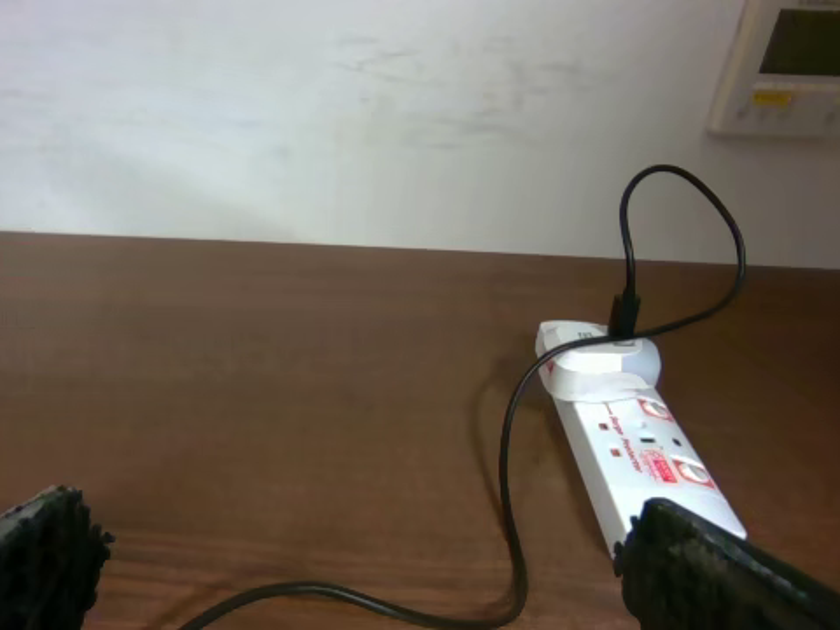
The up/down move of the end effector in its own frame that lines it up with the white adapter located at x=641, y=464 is 13.4 centimeters down.
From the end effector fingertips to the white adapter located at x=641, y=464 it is 26.9 centimeters.
